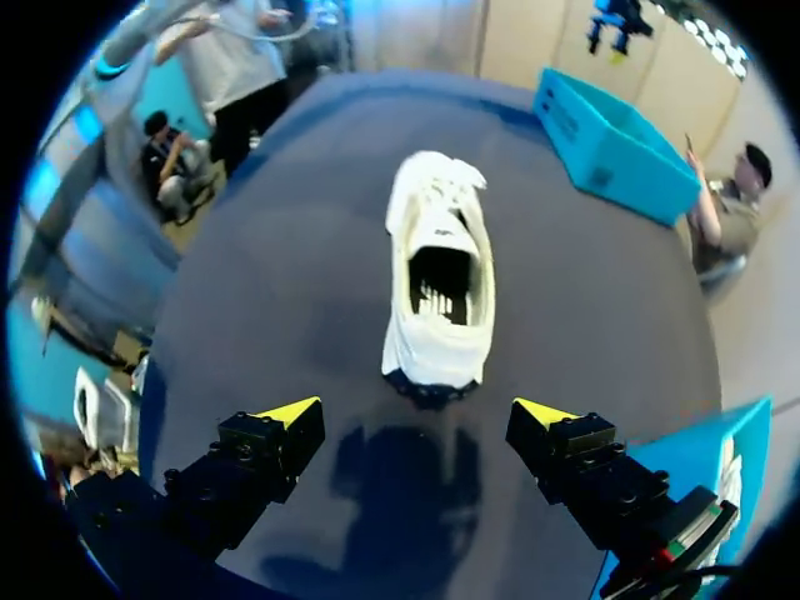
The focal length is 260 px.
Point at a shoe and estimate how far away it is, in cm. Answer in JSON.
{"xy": [438, 344], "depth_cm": 15.1}
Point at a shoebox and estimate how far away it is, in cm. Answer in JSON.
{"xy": [618, 159], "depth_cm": 28.2}
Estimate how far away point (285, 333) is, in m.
0.254
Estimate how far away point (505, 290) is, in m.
0.281
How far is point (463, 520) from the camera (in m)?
0.182
